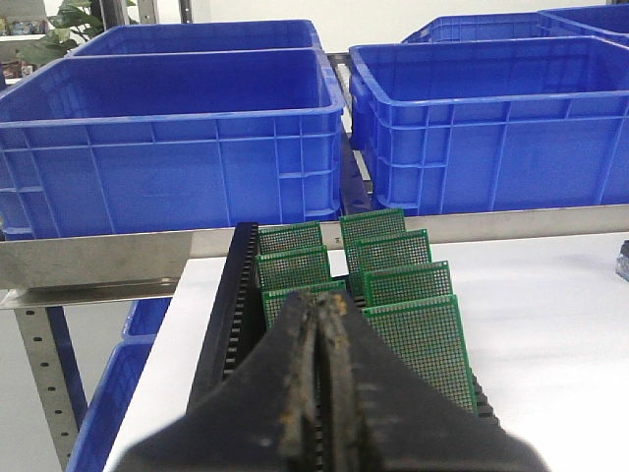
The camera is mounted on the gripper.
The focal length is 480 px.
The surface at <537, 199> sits sixty-one centimetres from the camera.
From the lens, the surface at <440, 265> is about thirty-four centimetres away.
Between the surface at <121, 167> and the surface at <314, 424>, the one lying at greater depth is the surface at <121, 167>.
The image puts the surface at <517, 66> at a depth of eighty-two centimetres.
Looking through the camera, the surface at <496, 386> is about thirty-seven centimetres away.
